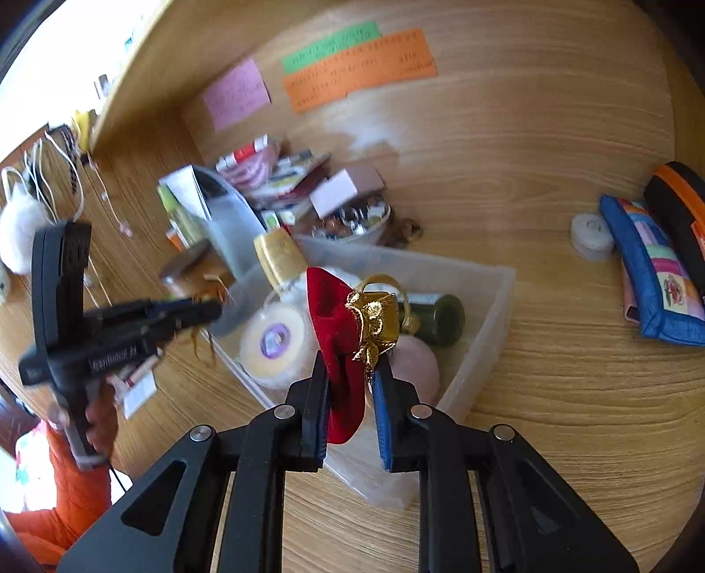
Which is nearer to us in this shot, the red velvet pouch seen at <335, 353> or pixel <481, 270>?
[1] the red velvet pouch seen at <335, 353> [2] pixel <481, 270>
1
So how far away from us is pixel <378, 237> in this picture?
[1] 33 cm [2] 58 cm
1
Hey, which is nearer the camera, pixel <428, 150> or pixel <153, 282>?
[1] pixel <428, 150> [2] pixel <153, 282>
1
Is pixel <406, 143> more distant from the camera than 20 cm?
[1] No [2] Yes
2
